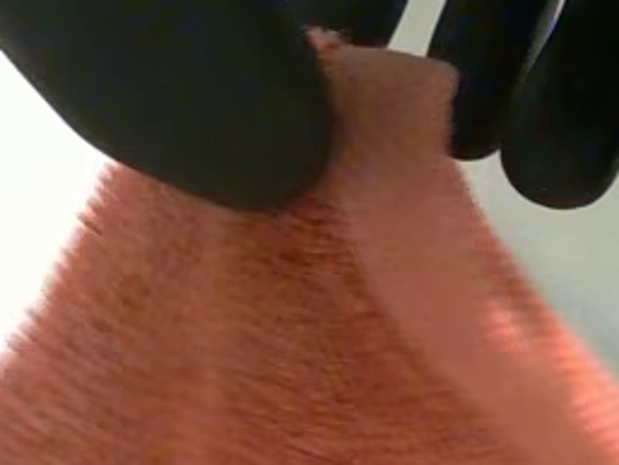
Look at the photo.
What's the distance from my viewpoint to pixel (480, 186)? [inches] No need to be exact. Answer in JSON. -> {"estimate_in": 23}
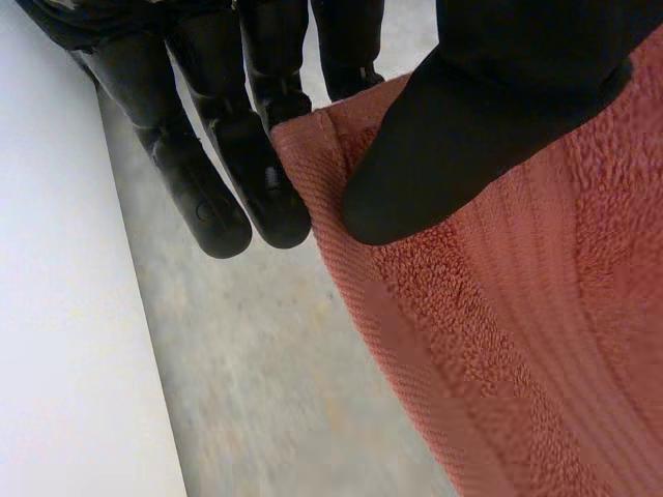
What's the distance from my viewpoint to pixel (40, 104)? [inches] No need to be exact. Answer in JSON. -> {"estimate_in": 28}
